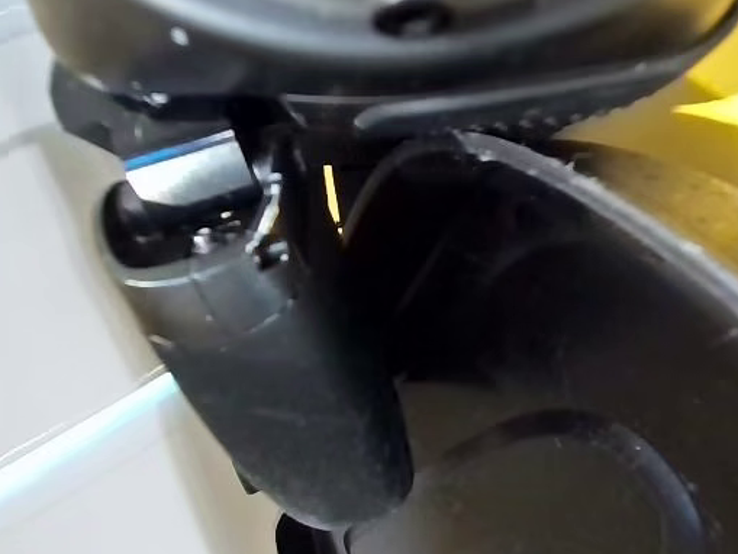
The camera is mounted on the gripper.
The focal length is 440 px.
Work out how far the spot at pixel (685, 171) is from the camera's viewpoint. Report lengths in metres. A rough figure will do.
Close to 0.08 m.
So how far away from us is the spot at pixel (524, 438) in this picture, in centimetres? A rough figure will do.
Depth: 9 cm.
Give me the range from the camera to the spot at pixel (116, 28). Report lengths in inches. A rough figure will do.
Roughly 2 in.
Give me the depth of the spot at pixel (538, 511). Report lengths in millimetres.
It's about 97 mm away.
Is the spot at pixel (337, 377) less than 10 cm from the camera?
yes
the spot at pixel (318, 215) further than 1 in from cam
yes
